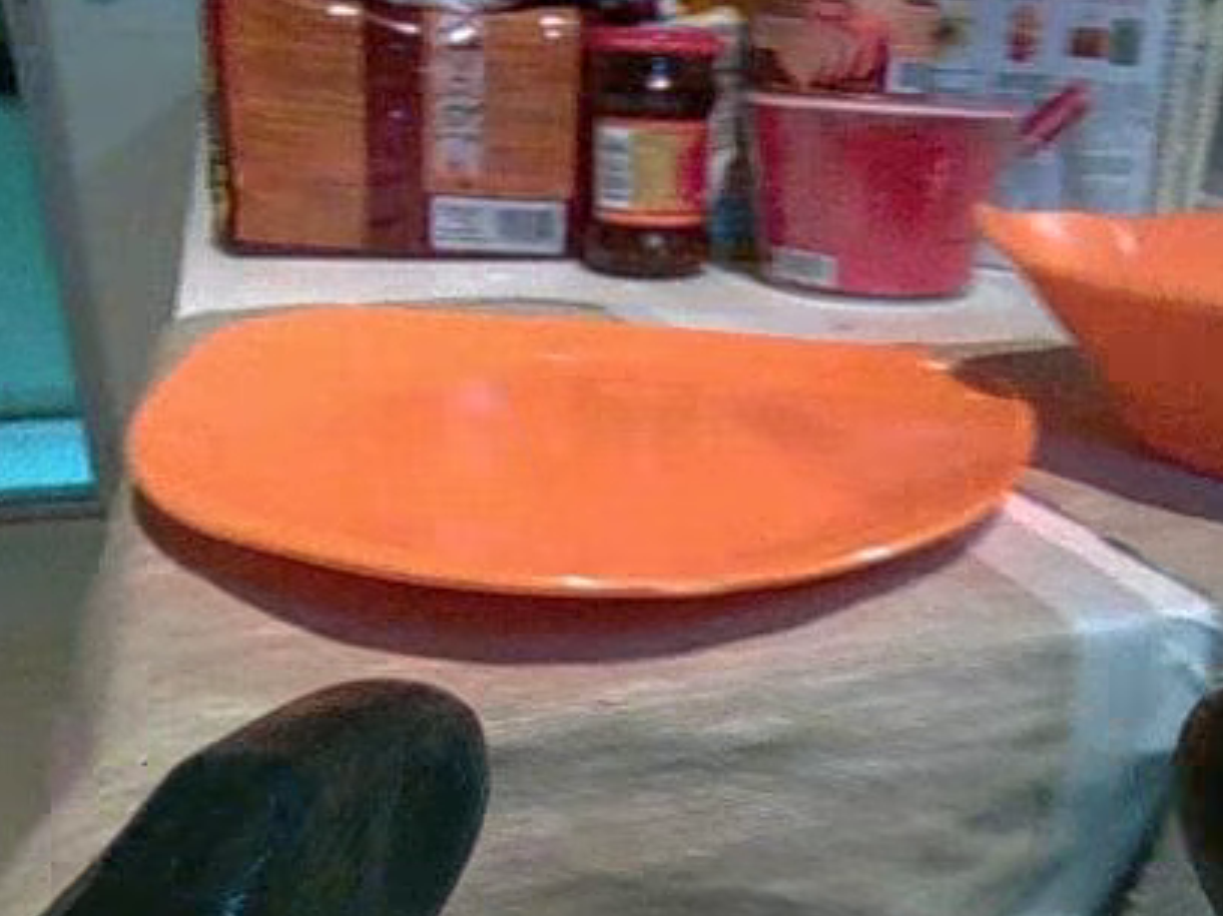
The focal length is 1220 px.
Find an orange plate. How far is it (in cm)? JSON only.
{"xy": [767, 442], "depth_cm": 33.6}
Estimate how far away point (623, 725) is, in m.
0.219
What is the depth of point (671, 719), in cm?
22.2
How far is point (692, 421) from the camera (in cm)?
34.9
